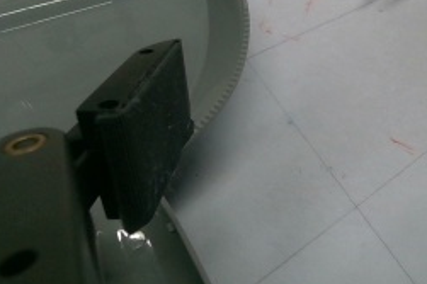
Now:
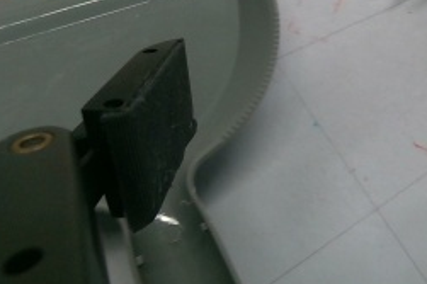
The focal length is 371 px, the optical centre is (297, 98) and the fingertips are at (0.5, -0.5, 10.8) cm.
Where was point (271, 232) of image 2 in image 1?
[246, 234]
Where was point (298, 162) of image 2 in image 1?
[273, 161]
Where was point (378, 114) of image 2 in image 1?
[354, 111]
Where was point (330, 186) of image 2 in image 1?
[307, 185]
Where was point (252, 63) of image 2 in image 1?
[222, 62]
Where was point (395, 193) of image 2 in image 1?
[374, 189]
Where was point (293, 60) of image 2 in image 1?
[265, 59]
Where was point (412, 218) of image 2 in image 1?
[393, 214]
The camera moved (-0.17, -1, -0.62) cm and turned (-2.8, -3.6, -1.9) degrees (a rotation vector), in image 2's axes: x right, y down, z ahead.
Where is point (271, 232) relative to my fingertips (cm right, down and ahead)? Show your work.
Match in image 1: (246, 234)
Lens distortion: small
Without the rotation = (246, 234) rotated by (2.8, 3.6, 1.9) degrees = (266, 212)
Parallax in y = 212 − 232 = -20 px
Pixels from centre = 212 − 98 = 114 px
Depth = (focal length × move down − pixels from centre × move ahead) / parallax = (371 × (-1) − 114 × (-0.62)) / (-20) = (-371 − (-70.68)) / (-20) = -300.32 / (-20) = 15.0 cm
Right of the camera = (x − centre x) × depth / focal length = (271 − 297) × 15.0 / 371 = -1.1 cm
Down from the camera = (y − centre y) × depth / focal length = (232 − 98) × 15.0 / 371 = 5.4 cm
Offset = (right, down, depth) − fingertips = (-1.1, 5.4, 15.0) − (0.5, -0.5, 10.8) = (-1.6, 5.9, 4.2) cm
Would the fingertips close on that exact spot? no
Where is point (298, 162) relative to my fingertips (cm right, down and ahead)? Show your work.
Match in image 1: (273, 161)
Lens distortion: small
Without the rotation = (273, 161) rotated by (2.8, 3.6, 1.9) degrees = (295, 142)
Parallax in y = 142 − 162 = -20 px
Pixels from centre = 142 − 98 = 44 px
Depth = (focal length × move down − pixels from centre × move ahead) / parallax = (371 × (-1) − 44 × (-0.62)) / (-20) = (-371 − (-27.28)) / (-20) = -343.72 / (-20) = 17.2 cm
Right of the camera = (x − centre x) × depth / focal length = (298 − 297) × 17.2 / 371 = 0.0 cm
Down from the camera = (y − centre y) × depth / focal length = (162 − 98) × 17.2 / 371 = 3.0 cm
Offset = (right, down, depth) − fingertips = (0.0, 3.0, 17.2) − (0.5, -0.5, 10.8) = (-0.5, 3.5, 6.4) cm
Would the fingertips close on that exact spot? no
